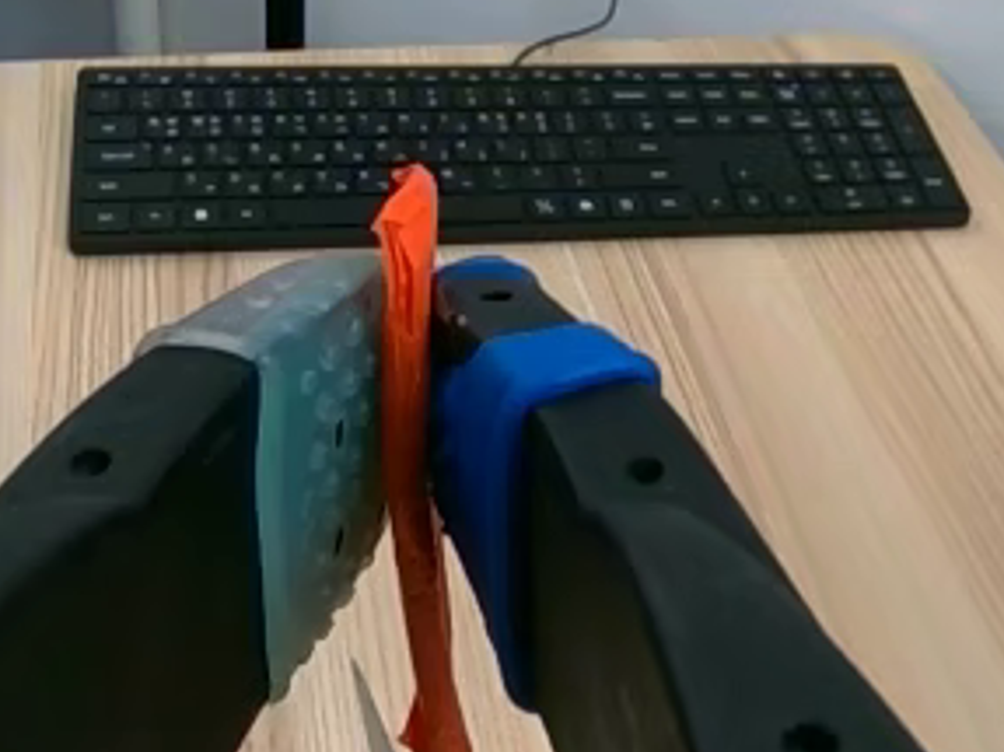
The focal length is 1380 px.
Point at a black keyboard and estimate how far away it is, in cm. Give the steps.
Location: (215, 155)
Edges: (76, 162), (933, 138)
Apparent size = √((933 − 76)² + (162 − 138)²) = 857 px
Real size ≈ 41.1 cm
Distance = focal length × real size / apparent size = 1380 × 41.1 / 857 = 66.2 cm
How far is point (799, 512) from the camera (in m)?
0.53
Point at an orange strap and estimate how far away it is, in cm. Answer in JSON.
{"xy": [400, 445], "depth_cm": 12.4}
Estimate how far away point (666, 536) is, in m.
0.08
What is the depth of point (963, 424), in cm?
57.1
